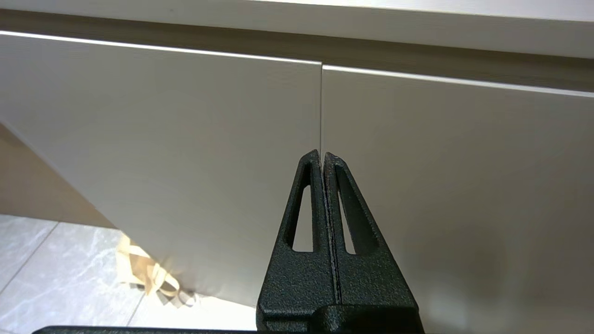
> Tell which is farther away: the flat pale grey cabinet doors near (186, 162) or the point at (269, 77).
flat pale grey cabinet doors near (186, 162)
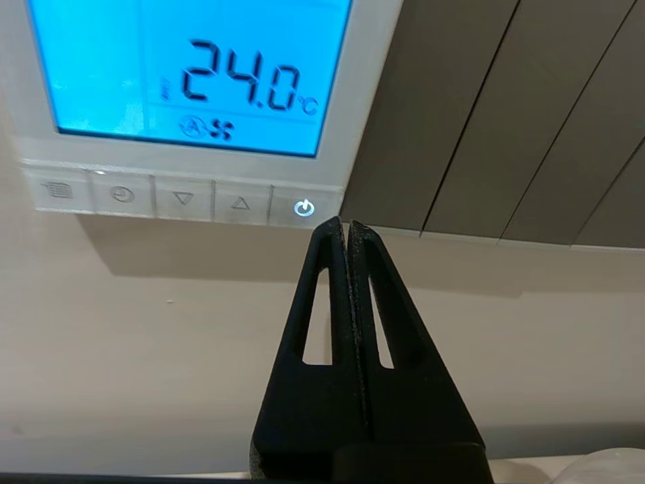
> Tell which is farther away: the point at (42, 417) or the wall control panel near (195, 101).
point at (42, 417)
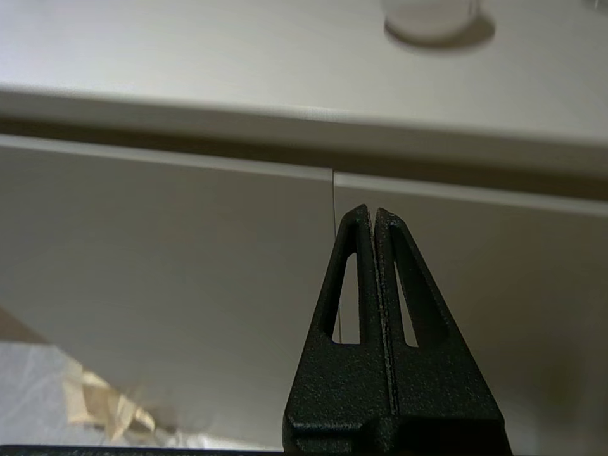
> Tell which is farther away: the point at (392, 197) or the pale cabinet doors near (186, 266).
pale cabinet doors near (186, 266)
